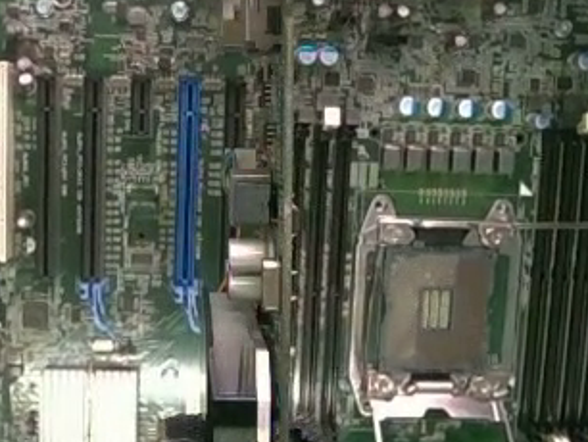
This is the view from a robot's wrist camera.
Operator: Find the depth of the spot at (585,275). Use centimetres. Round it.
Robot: 36 cm, roughly.
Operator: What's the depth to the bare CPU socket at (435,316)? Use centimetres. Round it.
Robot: 36 cm or so.
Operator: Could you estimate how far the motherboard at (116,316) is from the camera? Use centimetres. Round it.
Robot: I'd say 34 cm.
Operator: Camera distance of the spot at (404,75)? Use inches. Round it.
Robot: Close to 13 in.
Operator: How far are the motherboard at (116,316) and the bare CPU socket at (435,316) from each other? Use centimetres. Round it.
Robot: Looks like 15 cm.
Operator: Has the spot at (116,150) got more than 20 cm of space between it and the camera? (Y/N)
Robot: Y.
